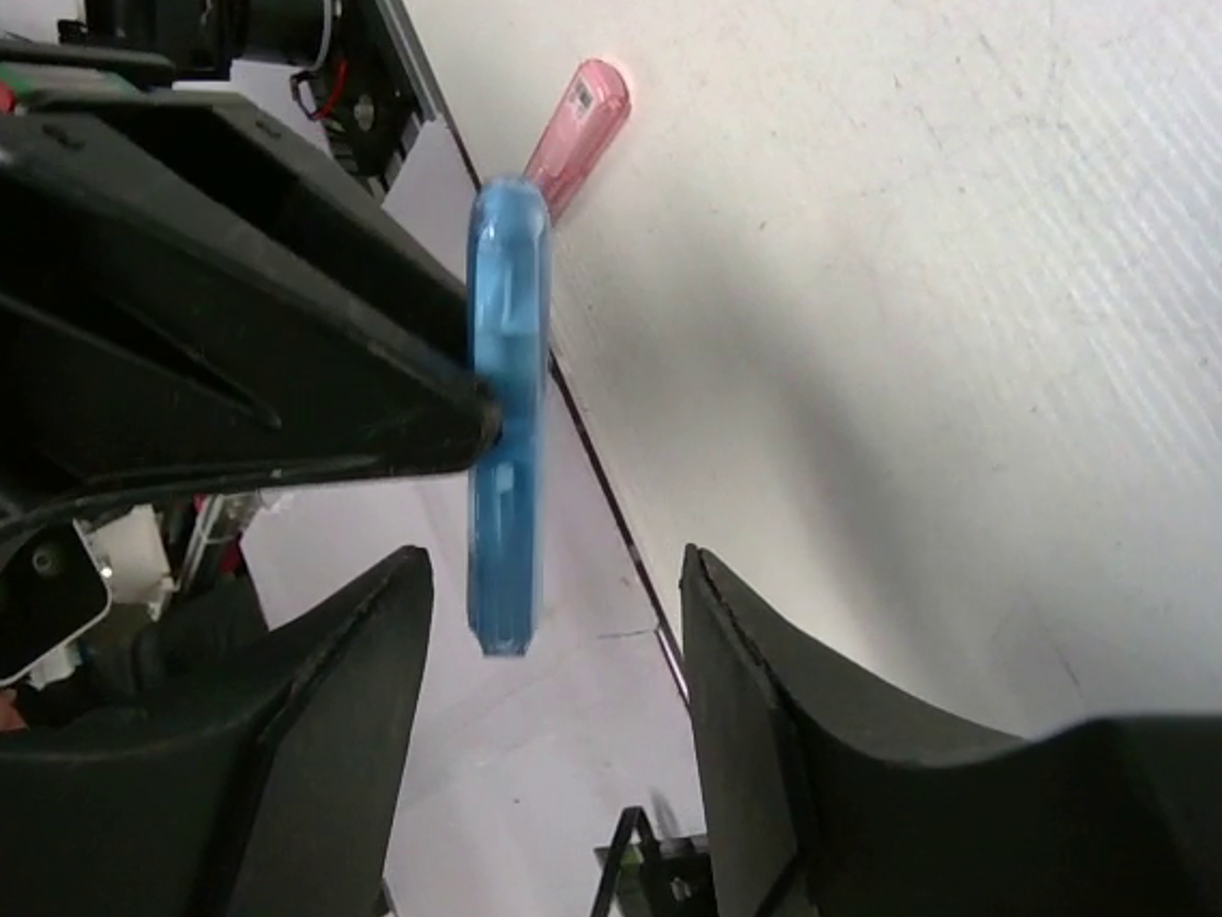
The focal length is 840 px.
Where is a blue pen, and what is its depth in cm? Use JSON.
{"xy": [507, 245], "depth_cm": 12.3}
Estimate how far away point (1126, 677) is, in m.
0.223
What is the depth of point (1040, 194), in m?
0.219
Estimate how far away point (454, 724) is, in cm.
55.7
